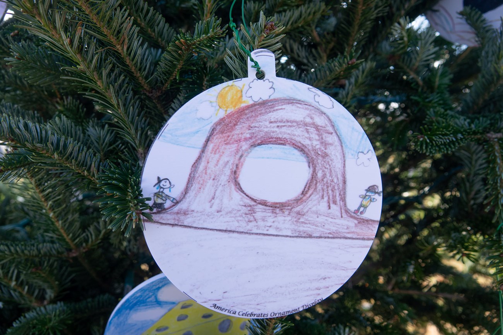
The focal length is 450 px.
Q: distance camera the round paper ornament @ (260, 196)
(in millimetres) A rough figure will do. Reply in plain English.
A: Around 280 millimetres.
Q: What is the depth value of the surface at (83, 0) (millimetres)? A rough figure will do. Reply in plain English.
A: It's 248 millimetres away.
Q: How much distance separates the camera from the surface at (224, 204) (millimetres)? A rough figure will do. Reply in plain English.
A: That's 276 millimetres.
Q: What depth does the camera see the surface at (214, 231) at (millimetres)? A rough figure will do. Reply in plain English.
A: 275 millimetres, roughly.
Q: Checking: how far is the round paper ornament @ (260, 196) from the surface at (286, 110) (millimetres)? A rough figure will do. Reply in plain English.
A: Just about 57 millimetres.
Q: How far is the surface at (286, 110) from where the picture was taken (millimetres)? A rough figure will do. Reply in plain English.
A: I'd say 287 millimetres.
Q: Calculate the distance from the surface at (214, 231) to the surface at (83, 0). (in millimetres) A rough figure will do. Reply in plain English.
A: Roughly 149 millimetres in a straight line.
